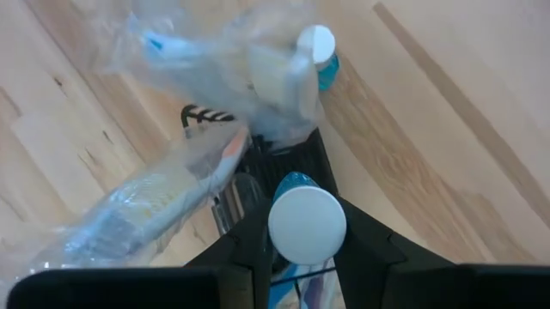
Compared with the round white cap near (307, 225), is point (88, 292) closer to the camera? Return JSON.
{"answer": true}
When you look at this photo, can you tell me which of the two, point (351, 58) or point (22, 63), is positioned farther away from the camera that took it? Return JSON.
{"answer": "point (22, 63)"}
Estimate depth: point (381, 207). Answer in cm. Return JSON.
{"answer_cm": 24.8}
